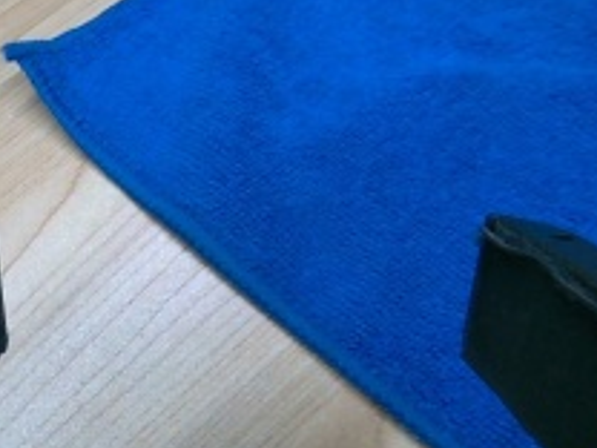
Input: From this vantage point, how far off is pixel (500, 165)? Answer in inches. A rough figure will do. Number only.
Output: 7
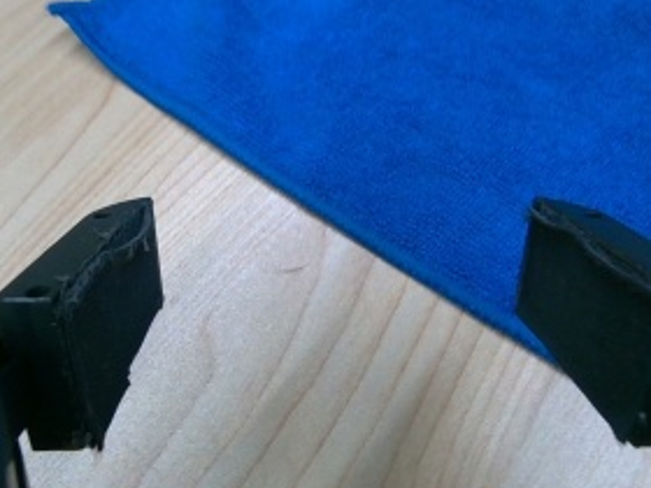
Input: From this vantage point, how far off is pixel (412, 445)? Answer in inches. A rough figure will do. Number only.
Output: 5
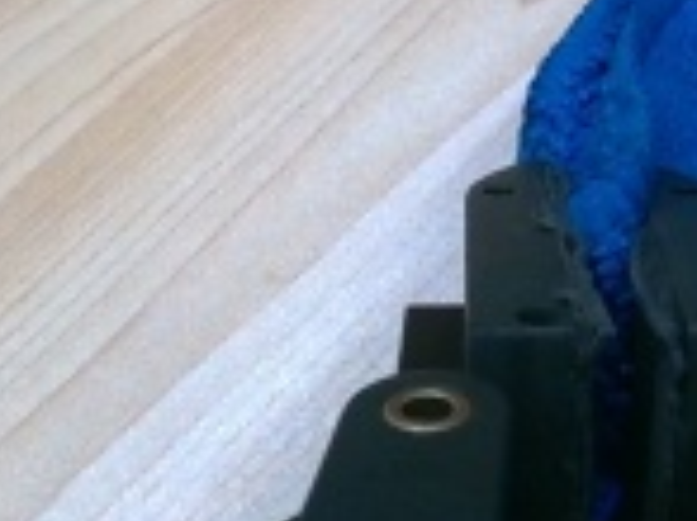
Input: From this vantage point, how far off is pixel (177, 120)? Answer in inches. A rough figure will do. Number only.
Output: 7
